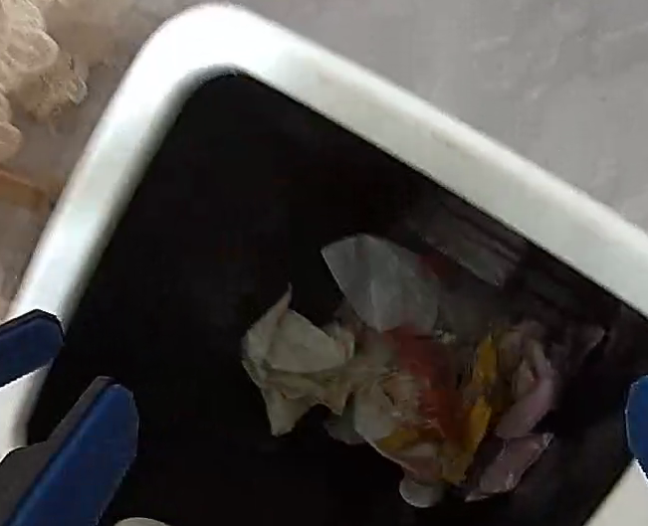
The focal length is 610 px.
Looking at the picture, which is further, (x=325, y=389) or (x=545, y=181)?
(x=325, y=389)

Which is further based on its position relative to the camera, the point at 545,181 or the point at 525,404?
the point at 525,404

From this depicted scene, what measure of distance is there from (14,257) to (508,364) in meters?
0.47

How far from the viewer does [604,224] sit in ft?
0.44

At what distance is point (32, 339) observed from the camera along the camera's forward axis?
0.526ft

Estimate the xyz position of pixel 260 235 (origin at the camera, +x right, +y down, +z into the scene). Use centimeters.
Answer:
(-3.1, -1.3, 29.4)

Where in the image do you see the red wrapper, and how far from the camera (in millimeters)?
(424, 369), 372 millimeters

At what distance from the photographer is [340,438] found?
41.1 cm

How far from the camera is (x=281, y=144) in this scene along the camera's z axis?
0.827 ft

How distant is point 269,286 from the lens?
34.0 centimetres

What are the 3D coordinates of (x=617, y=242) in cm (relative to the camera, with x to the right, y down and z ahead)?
(6.9, -0.4, 13.3)

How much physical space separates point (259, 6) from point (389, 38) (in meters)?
0.13

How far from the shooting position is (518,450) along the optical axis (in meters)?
0.35

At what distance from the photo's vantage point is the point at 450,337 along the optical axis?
1.241ft

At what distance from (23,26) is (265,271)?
185mm

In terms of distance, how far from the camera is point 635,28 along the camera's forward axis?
39.5cm

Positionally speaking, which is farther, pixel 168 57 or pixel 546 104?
pixel 546 104

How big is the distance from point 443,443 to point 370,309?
0.10 metres

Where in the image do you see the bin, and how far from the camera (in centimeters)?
(484, 160), 14.5 centimeters
